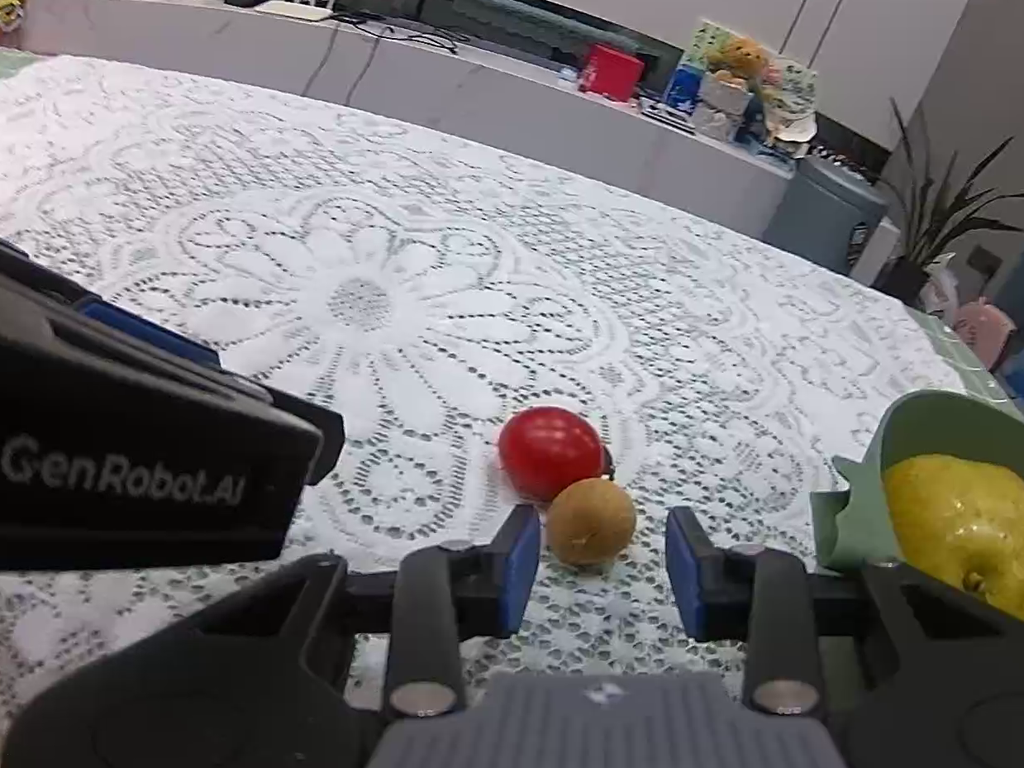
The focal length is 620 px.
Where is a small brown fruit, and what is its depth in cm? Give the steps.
Pixel: (590, 519)
Endpoints: (587, 479), (594, 564)
Apparent size = √((594 - 587)² + (564 - 479)²) = 85 px
True size ≈ 2.6 cm
Depth = focal length × true size / apparent size = 620 × 2.6 / 85 = 19.0 cm
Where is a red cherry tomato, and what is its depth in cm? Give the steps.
Pixel: (549, 449)
Endpoints: (505, 470), (592, 427)
Apparent size = √((592 - 505)² + (470 - 427)²) = 97 px
True size ≈ 3.1 cm
Depth = focal length × true size / apparent size = 620 × 3.1 / 97 = 19.8 cm
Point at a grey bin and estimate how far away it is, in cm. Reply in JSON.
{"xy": [824, 221], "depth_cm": 137.4}
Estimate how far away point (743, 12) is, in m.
1.502
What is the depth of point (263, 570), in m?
0.141
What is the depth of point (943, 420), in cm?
19.1
